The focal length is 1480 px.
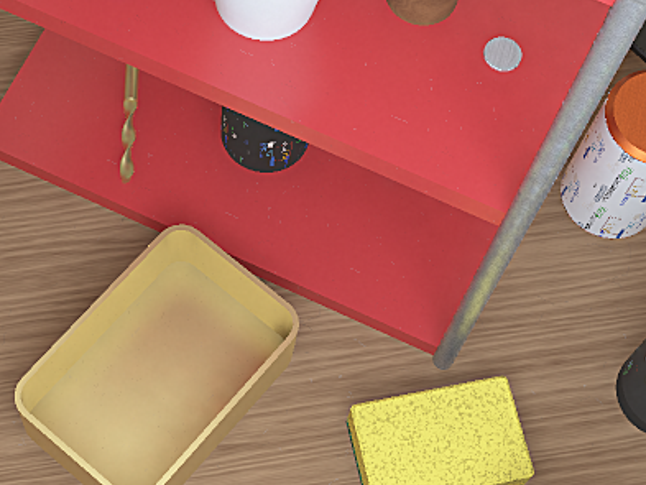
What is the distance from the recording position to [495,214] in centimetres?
75.9

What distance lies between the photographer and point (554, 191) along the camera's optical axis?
1018mm

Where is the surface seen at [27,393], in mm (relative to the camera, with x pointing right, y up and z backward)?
(-180, -92, -892)

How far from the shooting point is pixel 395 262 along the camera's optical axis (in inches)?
38.18

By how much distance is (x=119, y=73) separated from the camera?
100.5 cm

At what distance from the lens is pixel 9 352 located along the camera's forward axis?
0.940 metres

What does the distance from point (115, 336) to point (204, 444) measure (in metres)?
0.106

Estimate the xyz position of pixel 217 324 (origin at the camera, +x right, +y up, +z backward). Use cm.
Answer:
(-6.8, -5.3, -95.7)

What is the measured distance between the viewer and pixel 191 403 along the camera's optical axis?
935 mm

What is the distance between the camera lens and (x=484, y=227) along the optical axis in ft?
3.231

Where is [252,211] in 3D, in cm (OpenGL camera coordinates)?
(-4.7, 2.1, -97.4)

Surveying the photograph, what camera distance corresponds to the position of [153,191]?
3.194ft

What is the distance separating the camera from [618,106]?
2.978 ft
